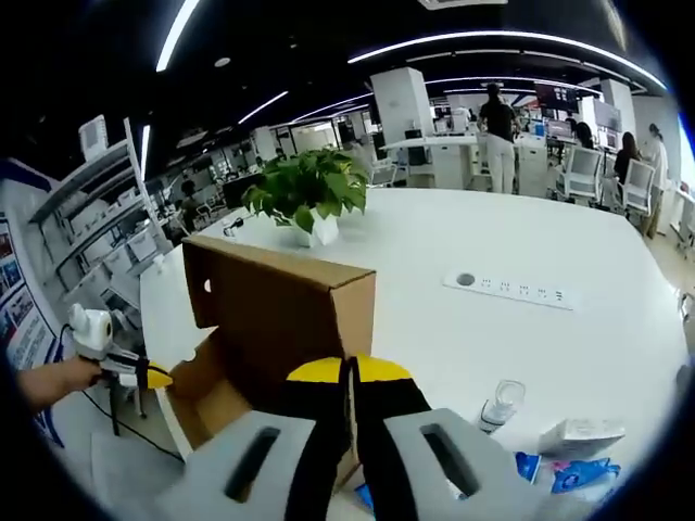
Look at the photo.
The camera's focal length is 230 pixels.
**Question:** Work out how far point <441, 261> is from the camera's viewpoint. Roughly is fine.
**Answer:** It's roughly 498 millimetres from the lens.

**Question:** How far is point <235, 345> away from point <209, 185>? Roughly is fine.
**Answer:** Somewhere around 6222 millimetres.

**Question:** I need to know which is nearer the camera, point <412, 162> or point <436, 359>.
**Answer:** Point <436, 359>, I think.

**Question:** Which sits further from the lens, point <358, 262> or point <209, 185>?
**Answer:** Point <209, 185>, I'd say.

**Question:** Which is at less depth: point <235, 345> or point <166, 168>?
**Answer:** Looks like point <235, 345>.

